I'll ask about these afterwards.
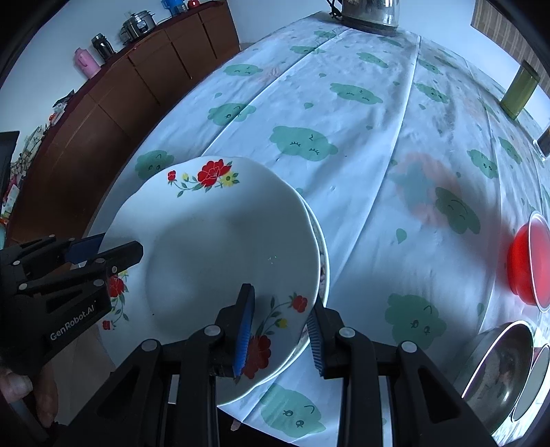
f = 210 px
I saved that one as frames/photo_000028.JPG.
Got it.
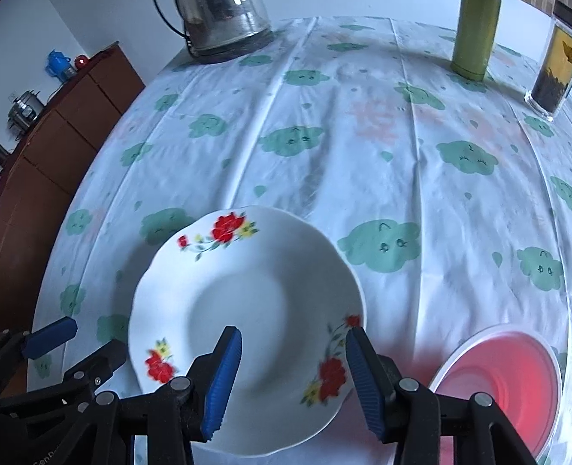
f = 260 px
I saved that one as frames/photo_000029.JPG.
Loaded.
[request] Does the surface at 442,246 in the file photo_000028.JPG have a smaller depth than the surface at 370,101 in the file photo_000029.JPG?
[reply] yes
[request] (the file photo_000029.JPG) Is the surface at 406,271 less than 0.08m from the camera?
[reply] no
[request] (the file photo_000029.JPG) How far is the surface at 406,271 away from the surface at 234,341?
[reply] 0.139m
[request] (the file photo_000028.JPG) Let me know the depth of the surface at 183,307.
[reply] 0.141m
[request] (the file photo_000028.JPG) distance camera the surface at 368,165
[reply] 0.185m
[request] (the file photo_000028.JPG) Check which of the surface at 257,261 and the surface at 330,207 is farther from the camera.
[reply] the surface at 330,207
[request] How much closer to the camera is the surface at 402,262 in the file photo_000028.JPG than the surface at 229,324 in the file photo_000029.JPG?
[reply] 0.034m
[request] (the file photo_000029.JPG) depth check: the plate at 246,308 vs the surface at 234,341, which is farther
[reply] the plate at 246,308
